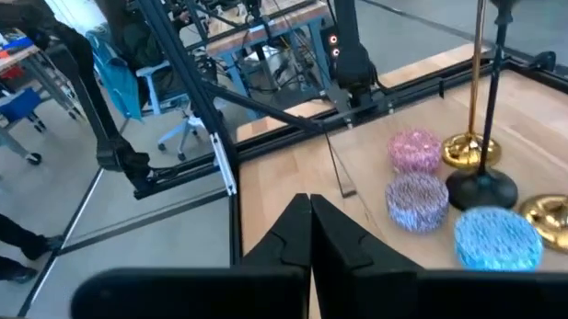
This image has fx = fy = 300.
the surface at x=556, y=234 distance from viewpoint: 269 millimetres.
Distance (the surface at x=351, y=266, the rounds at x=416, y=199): 275 millimetres.
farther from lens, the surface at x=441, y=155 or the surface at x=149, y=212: The surface at x=149, y=212.
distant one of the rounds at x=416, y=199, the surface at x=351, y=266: The rounds at x=416, y=199.
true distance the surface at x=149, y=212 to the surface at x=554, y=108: 2212 millimetres.
